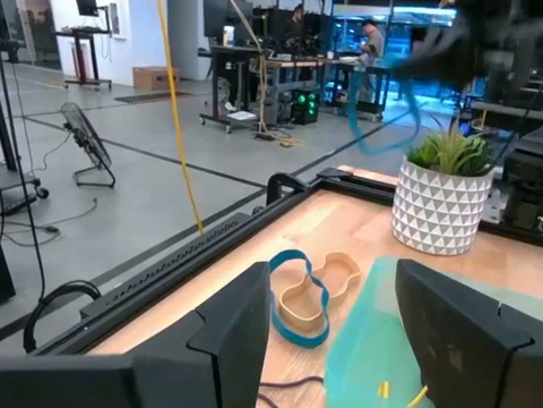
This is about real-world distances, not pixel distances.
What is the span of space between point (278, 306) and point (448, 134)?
13.30 inches

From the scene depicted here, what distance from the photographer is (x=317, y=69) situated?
5.372 m

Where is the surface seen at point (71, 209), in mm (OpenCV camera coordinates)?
(-1314, 34, 2506)

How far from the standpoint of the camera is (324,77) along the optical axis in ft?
17.885

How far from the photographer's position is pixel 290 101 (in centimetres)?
511.7

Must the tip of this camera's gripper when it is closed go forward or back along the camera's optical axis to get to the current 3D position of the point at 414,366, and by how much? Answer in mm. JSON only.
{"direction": "forward", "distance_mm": 226}

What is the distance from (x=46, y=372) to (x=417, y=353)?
8.1 cm

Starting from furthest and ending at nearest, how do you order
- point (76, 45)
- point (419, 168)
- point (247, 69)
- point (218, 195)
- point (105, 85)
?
point (105, 85) > point (76, 45) > point (247, 69) > point (218, 195) > point (419, 168)

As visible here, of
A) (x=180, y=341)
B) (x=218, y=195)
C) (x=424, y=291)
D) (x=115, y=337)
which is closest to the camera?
(x=180, y=341)

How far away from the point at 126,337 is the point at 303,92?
5.074 metres

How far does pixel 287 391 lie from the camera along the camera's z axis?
0.309m

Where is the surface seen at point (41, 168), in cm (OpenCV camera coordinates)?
(-190.2, -29.5, 315.9)

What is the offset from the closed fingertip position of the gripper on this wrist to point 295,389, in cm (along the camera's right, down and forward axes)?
(0.3, 13.9, 20.3)

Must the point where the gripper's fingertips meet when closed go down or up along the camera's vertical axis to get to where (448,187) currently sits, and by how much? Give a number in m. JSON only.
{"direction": "up", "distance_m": 0.043}

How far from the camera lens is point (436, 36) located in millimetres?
399

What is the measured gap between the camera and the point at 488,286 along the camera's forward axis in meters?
0.350

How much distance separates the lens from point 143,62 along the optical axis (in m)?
6.257

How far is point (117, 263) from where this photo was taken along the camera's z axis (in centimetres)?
196.7

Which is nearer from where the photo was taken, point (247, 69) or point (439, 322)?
point (439, 322)

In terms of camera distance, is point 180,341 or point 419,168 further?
point 419,168

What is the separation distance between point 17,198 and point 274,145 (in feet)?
8.103

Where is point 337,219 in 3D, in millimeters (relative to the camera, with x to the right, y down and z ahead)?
(114, 26, 621)

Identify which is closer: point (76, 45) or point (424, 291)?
point (424, 291)

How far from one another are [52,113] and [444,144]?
5.203 m

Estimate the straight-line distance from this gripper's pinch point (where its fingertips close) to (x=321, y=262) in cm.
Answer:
39.6

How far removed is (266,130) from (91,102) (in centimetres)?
266.4

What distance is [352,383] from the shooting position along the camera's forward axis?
315 millimetres
